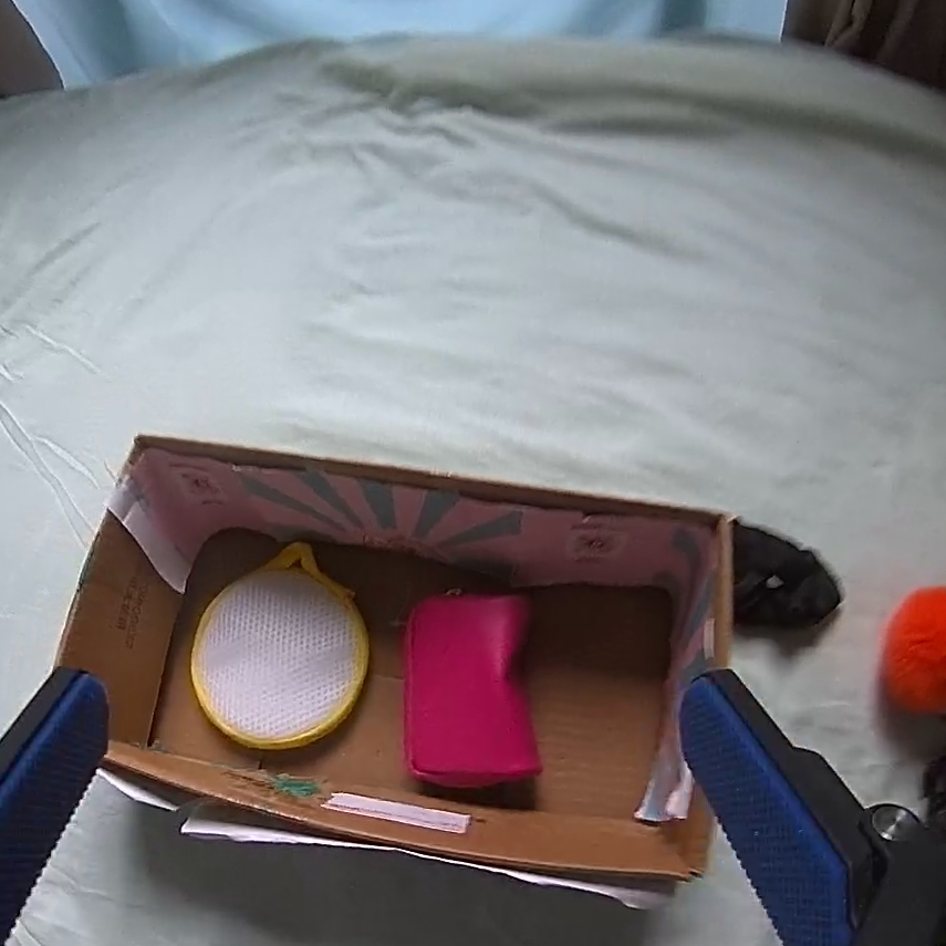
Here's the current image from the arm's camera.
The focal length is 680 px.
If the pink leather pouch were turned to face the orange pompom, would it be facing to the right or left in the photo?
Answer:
Right
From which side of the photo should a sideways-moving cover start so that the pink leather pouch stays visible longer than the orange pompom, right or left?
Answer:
Right
